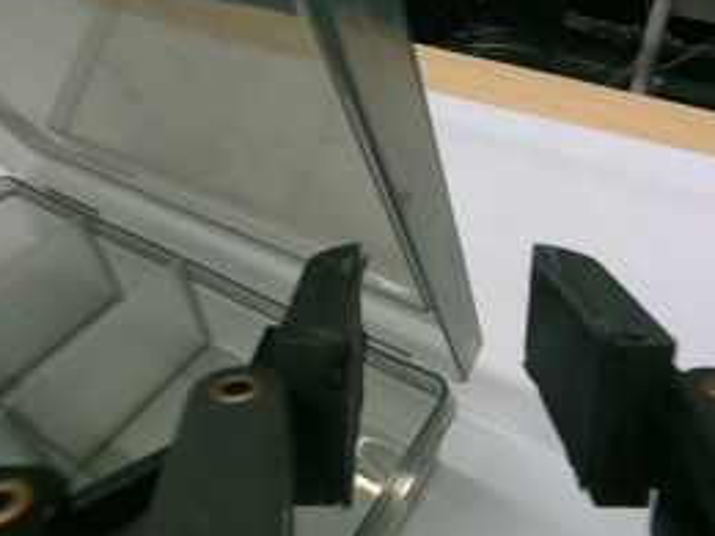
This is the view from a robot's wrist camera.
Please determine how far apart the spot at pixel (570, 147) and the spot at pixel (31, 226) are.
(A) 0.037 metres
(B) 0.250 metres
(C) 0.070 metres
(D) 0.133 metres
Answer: B
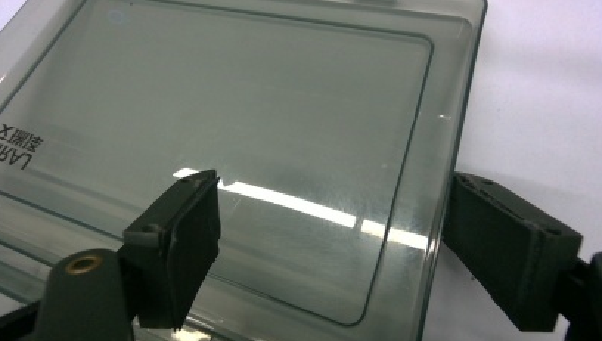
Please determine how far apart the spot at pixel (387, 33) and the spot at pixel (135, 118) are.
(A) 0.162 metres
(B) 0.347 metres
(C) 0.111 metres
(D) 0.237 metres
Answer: C
